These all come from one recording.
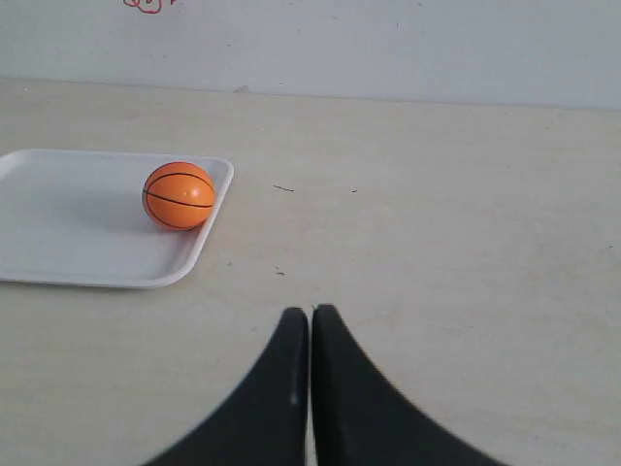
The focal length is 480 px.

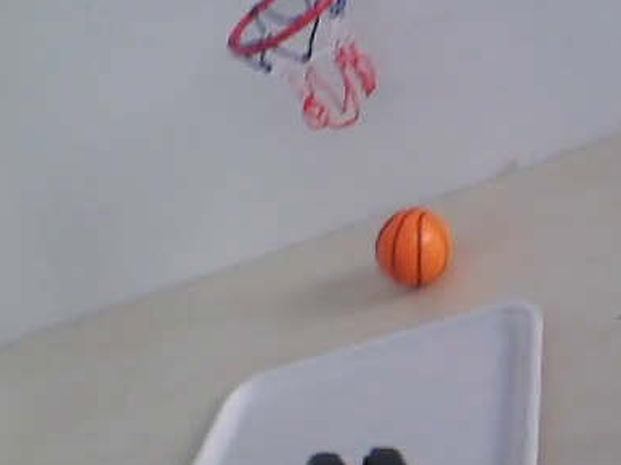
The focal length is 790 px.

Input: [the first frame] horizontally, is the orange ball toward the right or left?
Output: left
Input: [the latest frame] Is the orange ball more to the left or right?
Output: right
